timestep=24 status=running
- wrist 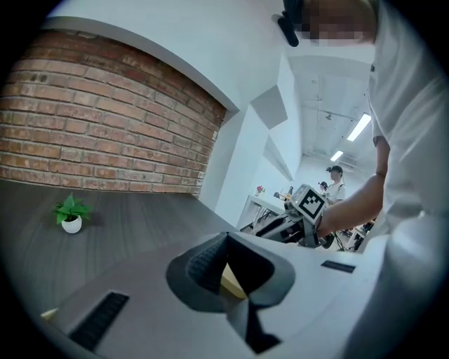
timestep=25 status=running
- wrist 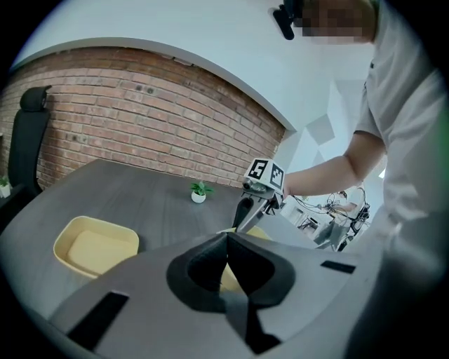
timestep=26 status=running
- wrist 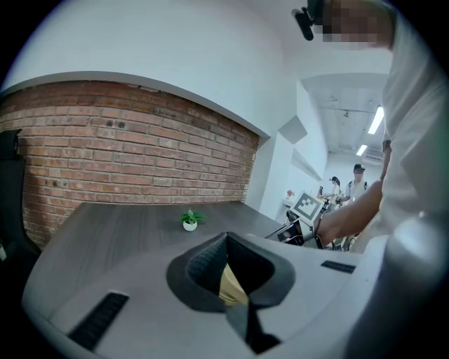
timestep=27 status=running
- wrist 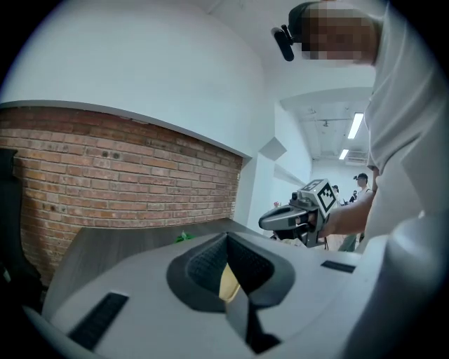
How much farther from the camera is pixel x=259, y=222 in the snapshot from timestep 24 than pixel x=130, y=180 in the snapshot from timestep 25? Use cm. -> 187.0
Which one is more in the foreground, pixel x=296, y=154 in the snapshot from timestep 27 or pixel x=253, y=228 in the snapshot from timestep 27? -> pixel x=253, y=228 in the snapshot from timestep 27
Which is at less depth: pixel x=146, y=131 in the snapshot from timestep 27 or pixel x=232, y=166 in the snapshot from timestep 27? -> pixel x=146, y=131 in the snapshot from timestep 27
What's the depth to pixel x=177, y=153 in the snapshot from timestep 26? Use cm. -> 61.2
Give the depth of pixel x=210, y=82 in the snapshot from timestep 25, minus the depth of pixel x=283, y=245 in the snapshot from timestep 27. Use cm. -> 43.8
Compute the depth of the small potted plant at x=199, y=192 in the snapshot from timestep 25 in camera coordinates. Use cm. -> 43.2
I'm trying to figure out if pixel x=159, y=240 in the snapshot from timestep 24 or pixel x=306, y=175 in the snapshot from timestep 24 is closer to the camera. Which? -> pixel x=159, y=240 in the snapshot from timestep 24
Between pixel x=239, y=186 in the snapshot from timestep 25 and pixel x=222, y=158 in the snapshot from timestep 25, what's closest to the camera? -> pixel x=222, y=158 in the snapshot from timestep 25
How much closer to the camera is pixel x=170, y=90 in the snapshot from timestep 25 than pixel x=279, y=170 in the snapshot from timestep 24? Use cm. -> 194.2
